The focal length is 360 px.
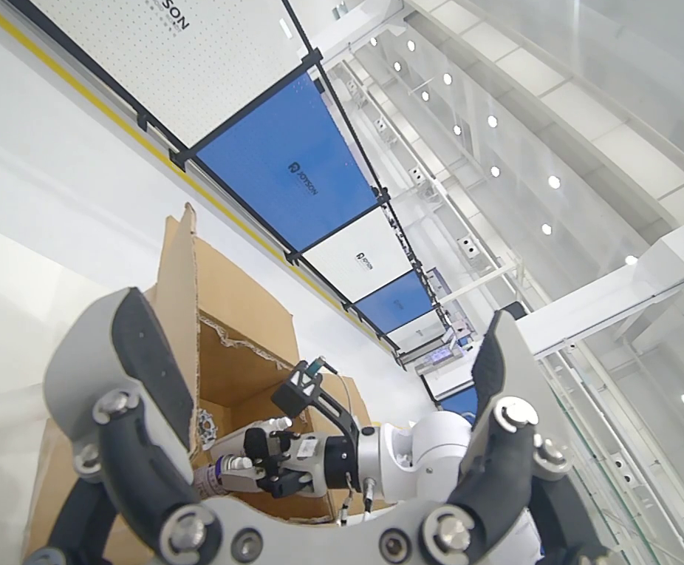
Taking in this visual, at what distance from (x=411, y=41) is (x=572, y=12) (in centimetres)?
337.3

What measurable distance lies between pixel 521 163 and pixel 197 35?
6341 mm

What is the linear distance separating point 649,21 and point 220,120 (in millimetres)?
5217

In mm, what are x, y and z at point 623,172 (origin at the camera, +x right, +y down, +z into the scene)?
(4100, -1604, 5256)

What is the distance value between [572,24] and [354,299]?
16.107 ft

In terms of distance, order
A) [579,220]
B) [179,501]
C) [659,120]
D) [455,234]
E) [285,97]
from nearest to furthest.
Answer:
[179,501] → [285,97] → [659,120] → [579,220] → [455,234]

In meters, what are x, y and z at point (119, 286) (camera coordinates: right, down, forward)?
(-0.902, 0.015, 1.356)

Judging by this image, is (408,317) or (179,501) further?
(408,317)

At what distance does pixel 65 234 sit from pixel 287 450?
1.346 metres

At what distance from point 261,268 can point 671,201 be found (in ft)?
18.966

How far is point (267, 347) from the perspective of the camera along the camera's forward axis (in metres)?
0.545

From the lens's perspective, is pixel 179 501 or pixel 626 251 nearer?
pixel 179 501

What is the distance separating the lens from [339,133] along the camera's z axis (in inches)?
104.66

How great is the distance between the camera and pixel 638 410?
613.3 cm

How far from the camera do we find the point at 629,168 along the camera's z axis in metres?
5.198

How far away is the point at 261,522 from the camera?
6.1 centimetres

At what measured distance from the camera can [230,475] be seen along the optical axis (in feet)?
1.230

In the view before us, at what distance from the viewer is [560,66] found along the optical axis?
5588 mm

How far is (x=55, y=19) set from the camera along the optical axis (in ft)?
5.116

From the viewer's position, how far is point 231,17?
1.867 metres

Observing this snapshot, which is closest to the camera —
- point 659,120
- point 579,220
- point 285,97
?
point 285,97

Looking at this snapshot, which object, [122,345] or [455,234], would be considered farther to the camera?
[455,234]

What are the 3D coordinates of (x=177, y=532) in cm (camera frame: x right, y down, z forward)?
(-2.9, 4.4, 5.7)
